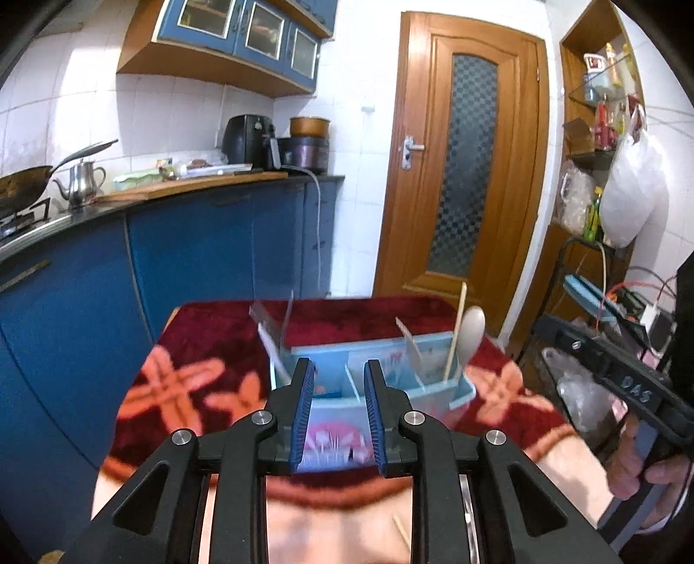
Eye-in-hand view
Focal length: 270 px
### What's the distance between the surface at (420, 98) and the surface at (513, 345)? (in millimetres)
About 1423 mm.

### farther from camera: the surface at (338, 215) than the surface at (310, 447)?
Yes.

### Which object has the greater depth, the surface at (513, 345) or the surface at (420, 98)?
The surface at (513, 345).

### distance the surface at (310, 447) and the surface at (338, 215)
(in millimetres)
About 1515 mm.

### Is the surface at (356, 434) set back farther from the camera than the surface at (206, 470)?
Yes.

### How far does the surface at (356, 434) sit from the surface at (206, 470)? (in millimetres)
About 154 mm.

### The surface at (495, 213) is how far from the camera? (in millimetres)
About 1211 mm.

